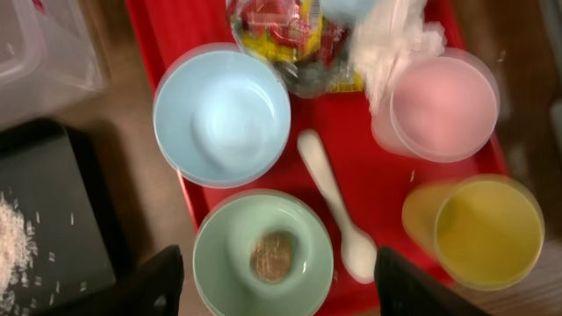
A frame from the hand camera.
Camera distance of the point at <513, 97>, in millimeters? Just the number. 285
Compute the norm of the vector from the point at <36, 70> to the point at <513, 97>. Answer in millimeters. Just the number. 423
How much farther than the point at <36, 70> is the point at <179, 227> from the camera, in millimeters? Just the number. 84
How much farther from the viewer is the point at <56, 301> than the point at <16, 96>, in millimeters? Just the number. 59
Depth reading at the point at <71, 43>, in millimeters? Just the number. 254
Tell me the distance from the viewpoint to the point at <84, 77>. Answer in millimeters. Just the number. 277
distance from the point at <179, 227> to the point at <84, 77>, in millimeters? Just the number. 176
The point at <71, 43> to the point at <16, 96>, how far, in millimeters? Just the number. 64
